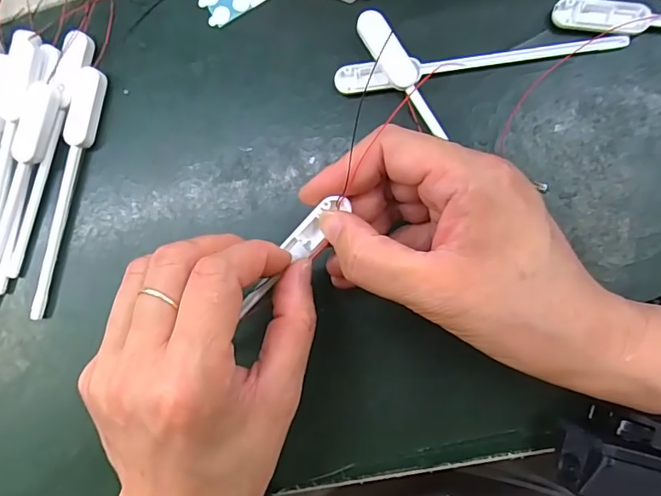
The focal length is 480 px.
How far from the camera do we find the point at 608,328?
17.3cm

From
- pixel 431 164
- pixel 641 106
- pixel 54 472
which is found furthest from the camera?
pixel 54 472

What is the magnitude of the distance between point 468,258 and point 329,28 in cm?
16.1

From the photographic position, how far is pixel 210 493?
175 millimetres

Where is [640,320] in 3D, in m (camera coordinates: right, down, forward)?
(0.115, 0.027, 0.178)

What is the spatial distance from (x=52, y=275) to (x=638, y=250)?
31.5cm

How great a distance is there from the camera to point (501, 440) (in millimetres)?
241

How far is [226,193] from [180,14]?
0.109m

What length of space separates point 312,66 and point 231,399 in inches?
7.20

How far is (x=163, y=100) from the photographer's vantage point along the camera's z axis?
0.277 m

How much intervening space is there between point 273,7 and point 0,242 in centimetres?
20.7

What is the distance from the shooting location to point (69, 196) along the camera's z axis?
0.912 feet

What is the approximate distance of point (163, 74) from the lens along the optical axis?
0.278 meters

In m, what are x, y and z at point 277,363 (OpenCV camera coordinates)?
(-0.021, 0.047, 0.194)

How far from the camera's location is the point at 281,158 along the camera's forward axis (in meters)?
0.265

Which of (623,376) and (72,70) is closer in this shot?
(623,376)

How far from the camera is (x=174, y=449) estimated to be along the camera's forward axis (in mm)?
163

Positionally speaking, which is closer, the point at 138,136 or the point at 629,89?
the point at 629,89

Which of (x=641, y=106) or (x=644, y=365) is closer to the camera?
(x=644, y=365)

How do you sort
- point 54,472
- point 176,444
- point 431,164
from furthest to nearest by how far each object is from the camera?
point 54,472
point 431,164
point 176,444

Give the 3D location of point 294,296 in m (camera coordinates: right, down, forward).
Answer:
(-0.015, 0.020, 0.201)

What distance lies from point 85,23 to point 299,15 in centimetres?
12.5

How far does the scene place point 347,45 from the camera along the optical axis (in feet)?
0.863
